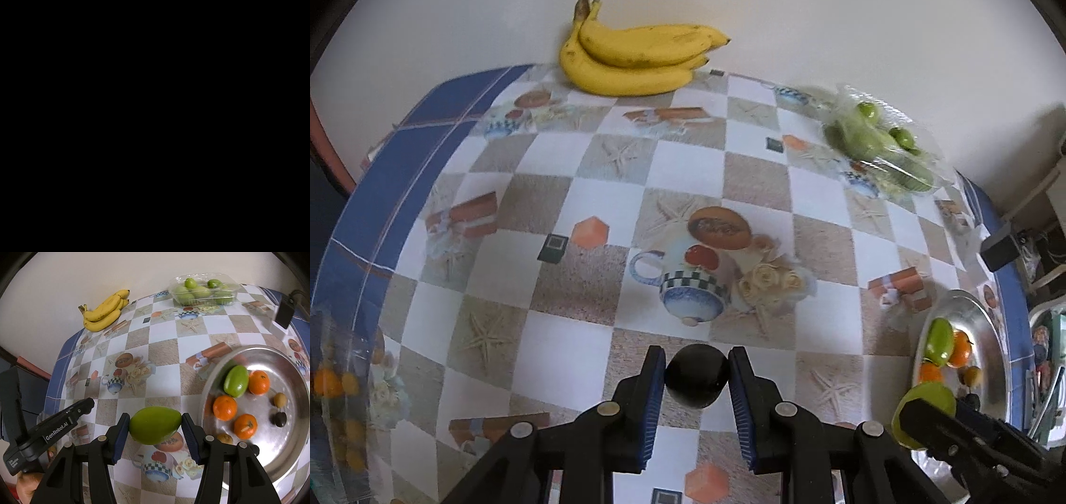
### Looking at this photo, is the spot at (233,346) farther from the camera than the round orange fruits @ (225,407)? Return a boolean.
True

### What's the range from the camera to the big smooth green oval fruit @ (155,427)?
9.9 cm

### How far does the spot at (155,478) lie from the point of view of this shot?
15.8 cm

